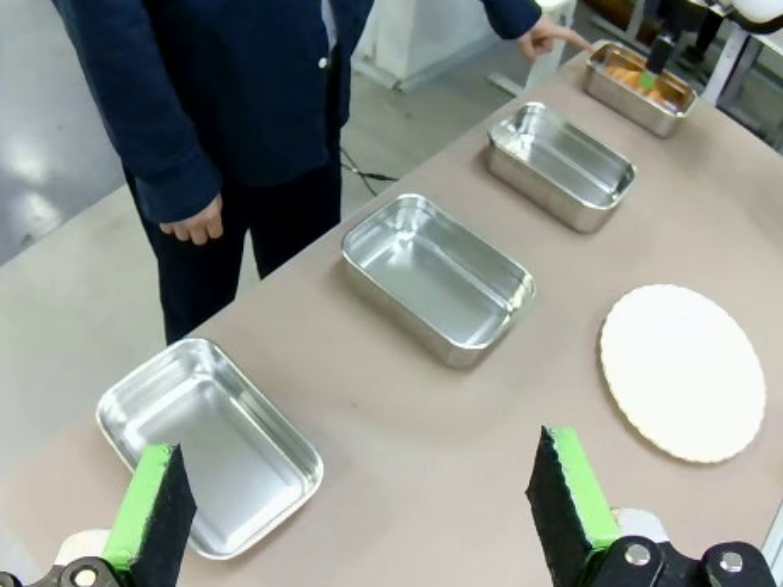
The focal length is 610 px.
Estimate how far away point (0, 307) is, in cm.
172.4
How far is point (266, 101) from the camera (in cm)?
66.2
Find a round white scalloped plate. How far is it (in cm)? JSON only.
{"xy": [683, 370], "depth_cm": 61.8}
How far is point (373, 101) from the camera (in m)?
2.248
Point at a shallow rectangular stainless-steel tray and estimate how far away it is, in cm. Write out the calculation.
Pixel: (251, 467)
Endpoints: (145, 364), (275, 524)
Span in pixels = √((275 − 145)² + (524 − 364)²) = 206 px
True span ≈ 19.1 cm
Distance from the camera = focal length × true span ÷ span in pixels = 610 × 19.1 ÷ 206 = 56.6 cm
